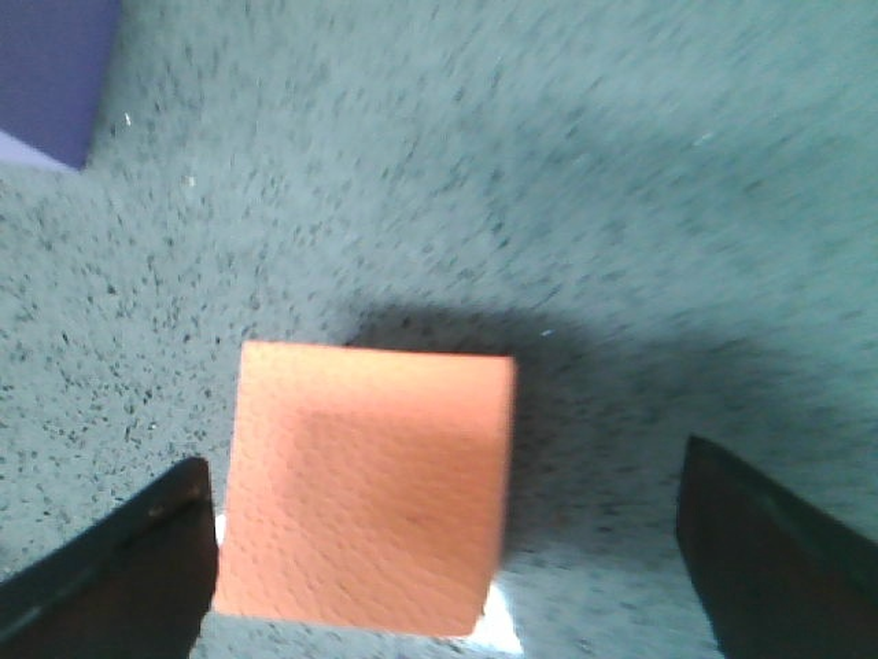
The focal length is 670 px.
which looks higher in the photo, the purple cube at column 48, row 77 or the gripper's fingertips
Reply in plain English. In the photo, the purple cube at column 48, row 77 appears higher than the gripper's fingertips.
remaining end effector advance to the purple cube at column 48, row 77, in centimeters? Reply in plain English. The approach-axis offset between the TCP and the purple cube at column 48, row 77 is 11.3 cm.
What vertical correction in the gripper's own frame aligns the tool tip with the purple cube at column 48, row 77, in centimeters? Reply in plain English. The up/down move of the end effector in its own frame that lines it up with the purple cube at column 48, row 77 is 6.5 cm up.
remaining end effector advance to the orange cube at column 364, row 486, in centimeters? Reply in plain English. The approach-axis offset between the TCP and the orange cube at column 364, row 486 is 2.3 cm.
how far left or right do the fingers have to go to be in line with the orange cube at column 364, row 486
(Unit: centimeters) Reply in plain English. The left/right gap between the gripper fingers and the orange cube at column 364, row 486 measures 1.8 cm left.
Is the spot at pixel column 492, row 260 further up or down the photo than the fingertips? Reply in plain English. The spot at pixel column 492, row 260 is further up in the photo.
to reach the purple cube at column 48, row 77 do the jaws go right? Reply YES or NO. NO.
